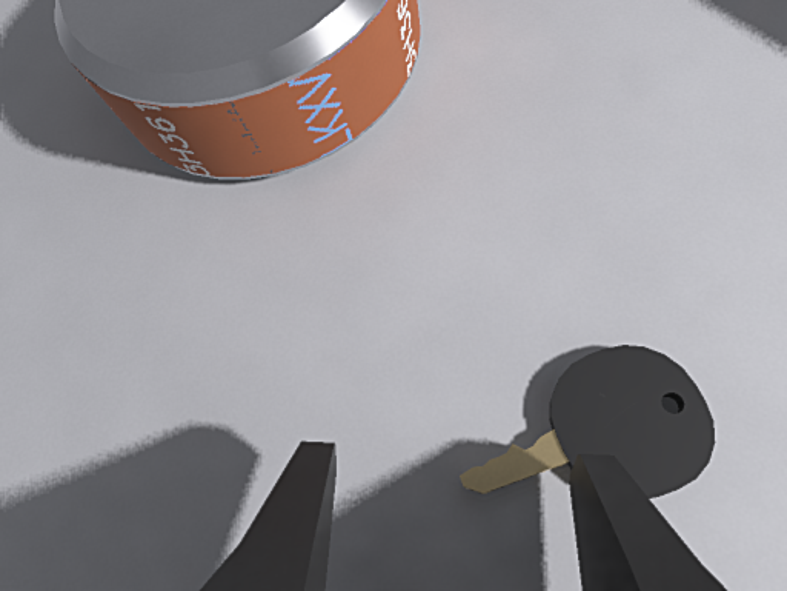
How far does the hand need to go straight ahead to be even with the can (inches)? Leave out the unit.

2.2

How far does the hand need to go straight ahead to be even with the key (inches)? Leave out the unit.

0.4

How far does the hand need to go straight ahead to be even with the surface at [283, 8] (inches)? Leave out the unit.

2.7

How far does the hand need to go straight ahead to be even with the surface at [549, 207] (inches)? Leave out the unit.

2.2

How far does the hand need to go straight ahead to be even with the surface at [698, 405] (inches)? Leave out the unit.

0.5

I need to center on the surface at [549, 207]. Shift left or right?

right

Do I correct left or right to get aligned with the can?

left

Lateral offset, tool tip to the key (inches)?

right: 1.2

